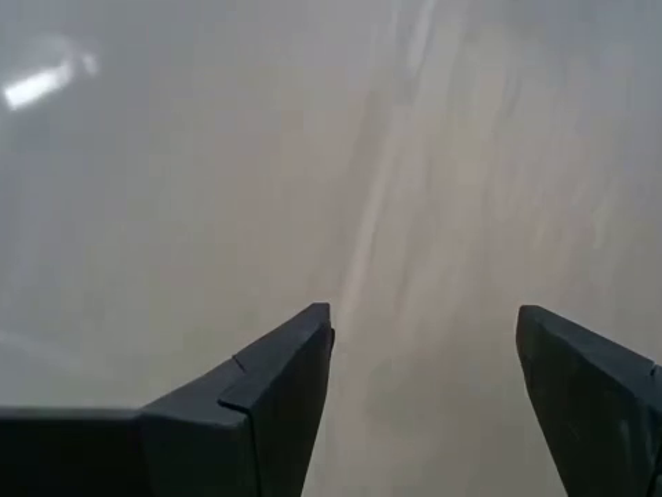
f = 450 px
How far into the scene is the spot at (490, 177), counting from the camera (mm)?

215

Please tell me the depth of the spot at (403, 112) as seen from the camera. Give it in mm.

237

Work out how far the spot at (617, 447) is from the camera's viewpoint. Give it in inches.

2.5

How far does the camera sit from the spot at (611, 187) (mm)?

196

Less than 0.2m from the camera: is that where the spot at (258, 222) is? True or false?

false

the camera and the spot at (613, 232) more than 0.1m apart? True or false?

true

